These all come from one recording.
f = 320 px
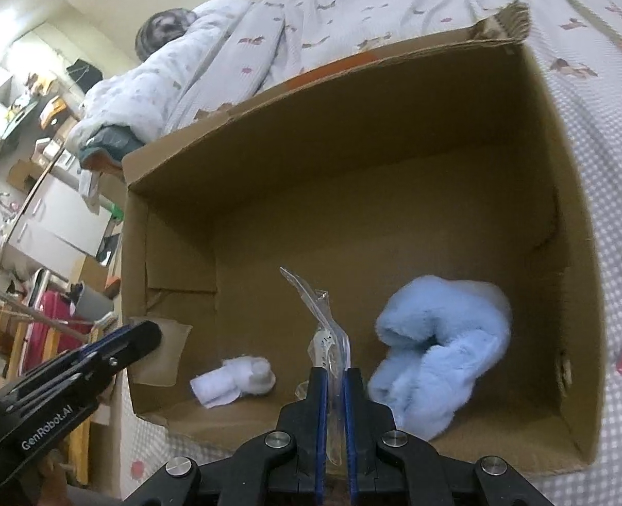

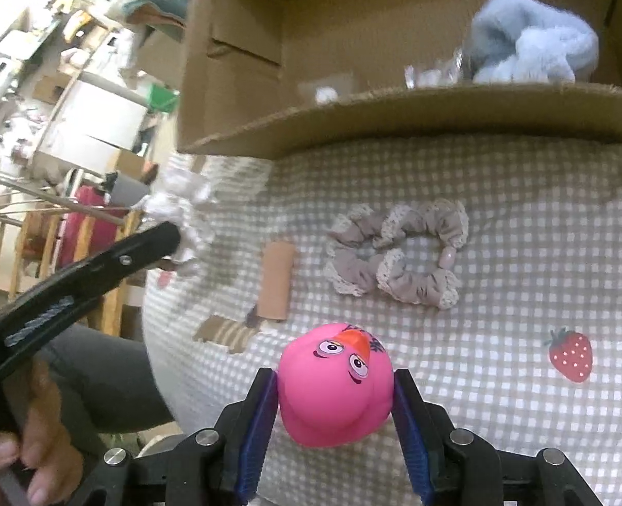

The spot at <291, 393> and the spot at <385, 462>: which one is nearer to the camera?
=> the spot at <291, 393>
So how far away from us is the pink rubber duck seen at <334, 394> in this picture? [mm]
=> approximately 85mm
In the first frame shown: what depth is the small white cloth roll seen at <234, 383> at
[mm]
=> approximately 233mm
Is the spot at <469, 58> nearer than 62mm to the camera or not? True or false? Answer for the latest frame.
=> false
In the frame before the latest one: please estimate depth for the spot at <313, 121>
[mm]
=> approximately 176mm
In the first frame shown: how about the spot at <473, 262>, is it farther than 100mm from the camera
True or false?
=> true
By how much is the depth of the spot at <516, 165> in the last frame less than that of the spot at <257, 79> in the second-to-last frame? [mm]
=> 482mm
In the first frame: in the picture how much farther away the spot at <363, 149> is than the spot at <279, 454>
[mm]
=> approximately 142mm
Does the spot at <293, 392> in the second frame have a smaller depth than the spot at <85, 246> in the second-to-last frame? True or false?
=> true
